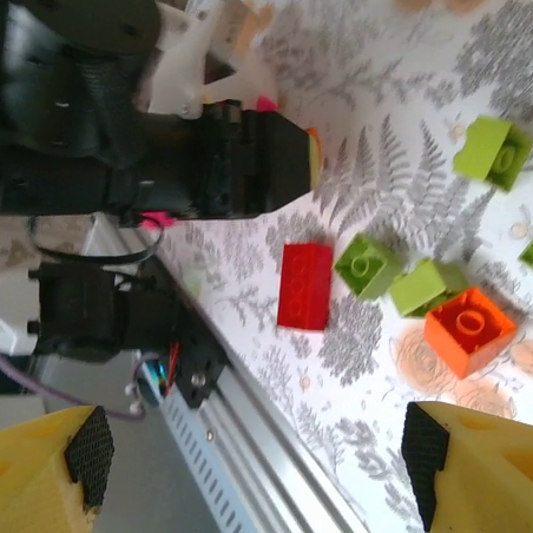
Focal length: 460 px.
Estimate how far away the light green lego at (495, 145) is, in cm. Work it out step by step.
Real span ≈ 3.1 cm
Endpoints: (480, 179), (507, 121)
Apparent span = √((507 − 480)² + (179 − 121)²) = 64 px
Distance = focal length × real span / apparent span = 460 × 3.1 / 64 = 22.3 cm
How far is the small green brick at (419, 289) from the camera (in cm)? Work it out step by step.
Real span ≈ 4.1 cm
Endpoints: (395, 305), (456, 266)
Apparent span = √((456 − 395)² + (305 − 266)²) = 72 px
Distance = focal length × real span / apparent span = 460 × 4.1 / 72 = 26.2 cm
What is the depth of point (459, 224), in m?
0.271
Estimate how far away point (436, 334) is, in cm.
24.6
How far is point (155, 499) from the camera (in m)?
0.482
